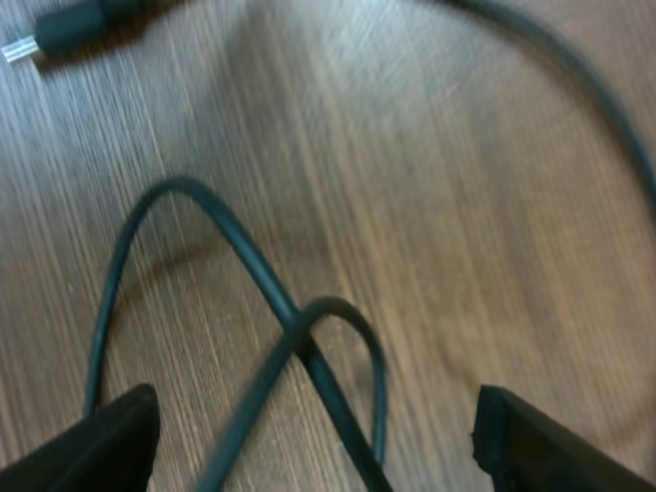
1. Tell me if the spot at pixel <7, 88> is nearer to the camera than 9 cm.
no
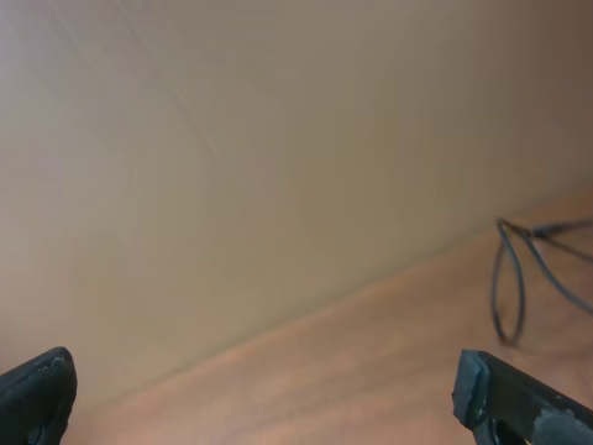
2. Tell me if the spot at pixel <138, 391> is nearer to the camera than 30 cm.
no
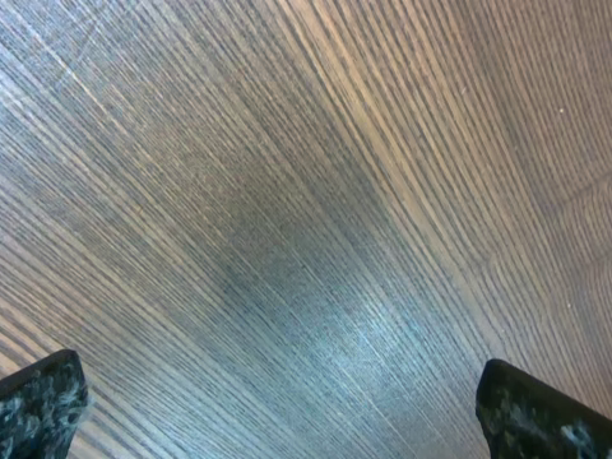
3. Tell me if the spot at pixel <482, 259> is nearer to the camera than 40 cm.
yes
